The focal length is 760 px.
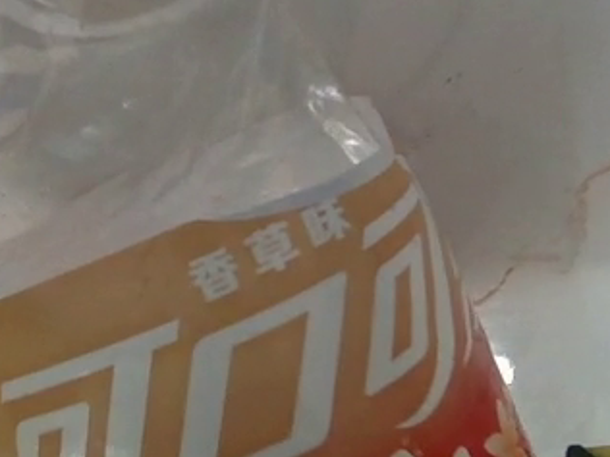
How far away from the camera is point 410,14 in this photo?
0.11 meters

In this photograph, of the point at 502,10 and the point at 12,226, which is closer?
the point at 12,226

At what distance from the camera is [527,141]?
118 millimetres

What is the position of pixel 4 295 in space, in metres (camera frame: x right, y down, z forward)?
(-0.027, 0.006, 0.066)

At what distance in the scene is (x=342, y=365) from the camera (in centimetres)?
6.7

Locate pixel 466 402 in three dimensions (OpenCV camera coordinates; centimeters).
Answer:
(1.5, 1.6, 7.5)

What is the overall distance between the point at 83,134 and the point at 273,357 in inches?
1.03

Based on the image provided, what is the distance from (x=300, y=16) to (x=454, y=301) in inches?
2.07

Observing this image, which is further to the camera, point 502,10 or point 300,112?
point 502,10

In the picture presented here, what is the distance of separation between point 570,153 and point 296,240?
0.225 ft

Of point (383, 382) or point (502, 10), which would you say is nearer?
point (383, 382)

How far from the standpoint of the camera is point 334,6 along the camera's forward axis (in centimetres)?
10.9

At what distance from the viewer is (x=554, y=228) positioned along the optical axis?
12.2 centimetres

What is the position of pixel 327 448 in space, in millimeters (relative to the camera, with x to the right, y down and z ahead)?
(2, 19, 67)

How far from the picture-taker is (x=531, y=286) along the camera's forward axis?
4.94 inches

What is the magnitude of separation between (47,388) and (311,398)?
0.077 feet

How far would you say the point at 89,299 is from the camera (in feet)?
0.21

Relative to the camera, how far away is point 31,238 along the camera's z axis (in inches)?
2.58

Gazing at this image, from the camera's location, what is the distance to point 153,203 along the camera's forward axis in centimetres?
6.4

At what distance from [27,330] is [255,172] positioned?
2.5 centimetres
